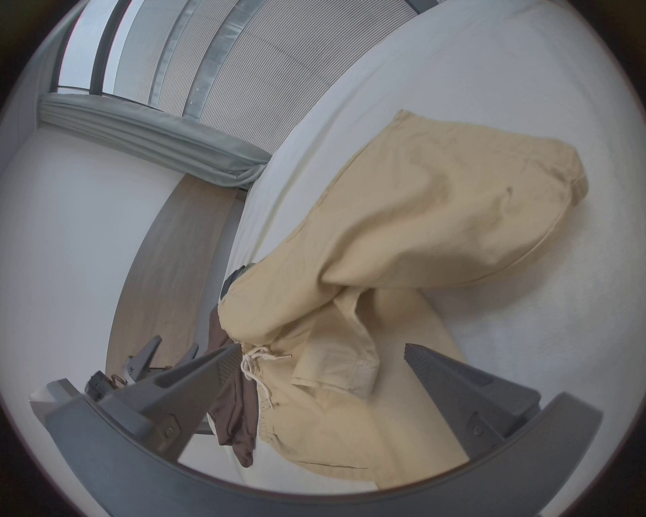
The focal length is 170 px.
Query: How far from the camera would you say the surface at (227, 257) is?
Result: ~919 mm
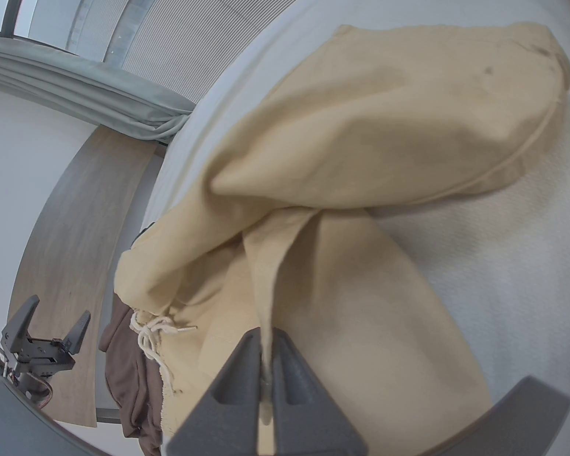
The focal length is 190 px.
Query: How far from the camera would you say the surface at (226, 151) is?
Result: ~67 mm
